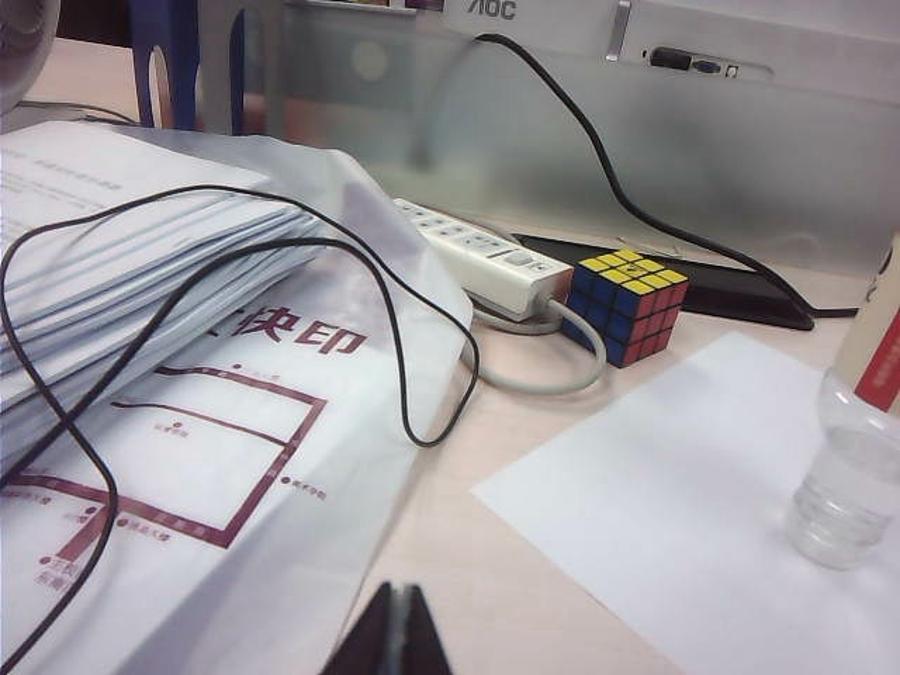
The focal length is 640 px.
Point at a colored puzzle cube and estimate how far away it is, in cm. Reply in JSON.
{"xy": [626, 294], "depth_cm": 42.2}
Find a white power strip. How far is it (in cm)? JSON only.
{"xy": [513, 280], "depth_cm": 45.1}
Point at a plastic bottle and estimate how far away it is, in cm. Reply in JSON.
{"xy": [845, 505], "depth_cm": 29.2}
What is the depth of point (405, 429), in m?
0.318
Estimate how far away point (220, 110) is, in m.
0.528
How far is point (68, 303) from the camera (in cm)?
28.6
